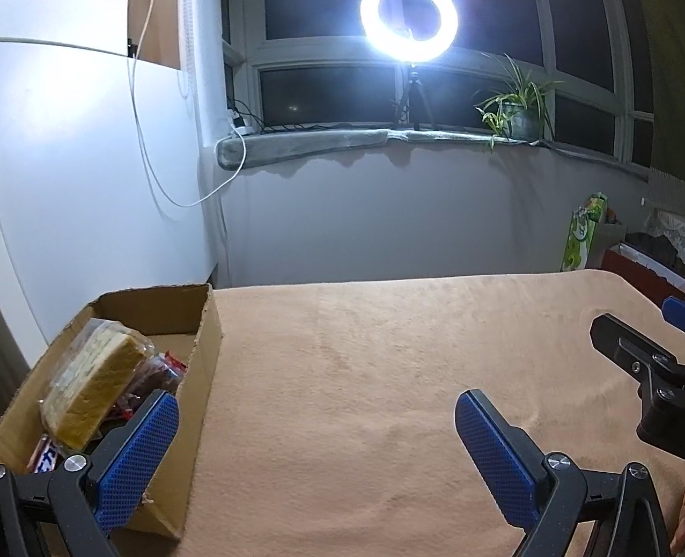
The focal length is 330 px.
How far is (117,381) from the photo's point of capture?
0.664ft

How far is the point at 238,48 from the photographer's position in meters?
1.17

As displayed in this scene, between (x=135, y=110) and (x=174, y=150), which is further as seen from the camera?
(x=174, y=150)

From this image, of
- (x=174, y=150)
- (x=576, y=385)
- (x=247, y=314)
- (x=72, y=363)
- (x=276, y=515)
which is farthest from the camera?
(x=174, y=150)

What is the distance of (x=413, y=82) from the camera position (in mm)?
779

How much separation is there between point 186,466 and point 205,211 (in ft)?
2.33

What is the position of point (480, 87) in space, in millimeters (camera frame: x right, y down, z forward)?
(708, -959, 1357)

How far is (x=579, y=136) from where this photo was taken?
1.48 m

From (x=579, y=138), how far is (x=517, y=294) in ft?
6.01

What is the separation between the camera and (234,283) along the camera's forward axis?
0.91m

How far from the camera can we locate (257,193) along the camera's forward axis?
2.629 feet

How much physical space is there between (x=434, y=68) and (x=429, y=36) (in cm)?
72.5

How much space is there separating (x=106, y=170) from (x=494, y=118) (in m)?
0.83

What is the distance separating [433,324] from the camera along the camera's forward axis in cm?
37.3

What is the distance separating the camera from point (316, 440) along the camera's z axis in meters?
0.23

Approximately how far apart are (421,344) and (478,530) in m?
0.21

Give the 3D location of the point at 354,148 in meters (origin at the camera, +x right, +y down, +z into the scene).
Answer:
(0.034, -0.321, 0.778)

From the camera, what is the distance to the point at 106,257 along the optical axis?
0.36m

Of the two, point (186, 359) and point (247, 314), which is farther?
point (247, 314)

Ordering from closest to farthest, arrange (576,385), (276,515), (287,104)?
(276,515)
(576,385)
(287,104)

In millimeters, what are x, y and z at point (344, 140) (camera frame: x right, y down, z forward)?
(9, -338, 763)

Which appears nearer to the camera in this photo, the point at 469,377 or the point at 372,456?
the point at 372,456

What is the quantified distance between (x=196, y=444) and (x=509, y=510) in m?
0.23
